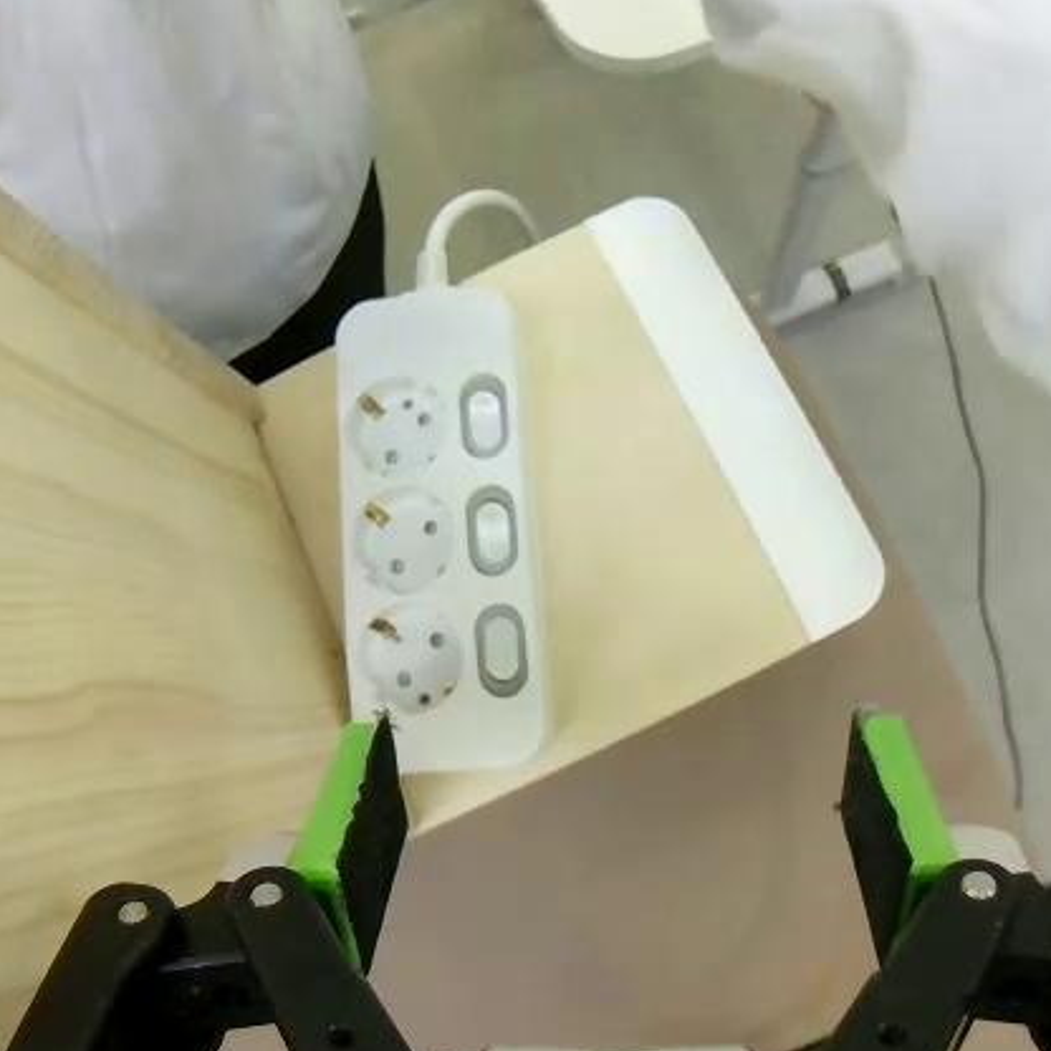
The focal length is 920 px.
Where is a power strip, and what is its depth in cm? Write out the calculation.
Location: (443, 610)
Opposite edges: (420, 292), (454, 768)
Apparent size = √((454 - 420)² + (768 - 292)²) = 477 px
True size ≈ 17.4 cm
Distance = focal length · true size / apparent size = 920 · 17.4 / 477 = 33.6 cm
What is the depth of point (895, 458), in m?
1.310
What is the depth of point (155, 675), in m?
0.200
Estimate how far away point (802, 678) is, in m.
0.391
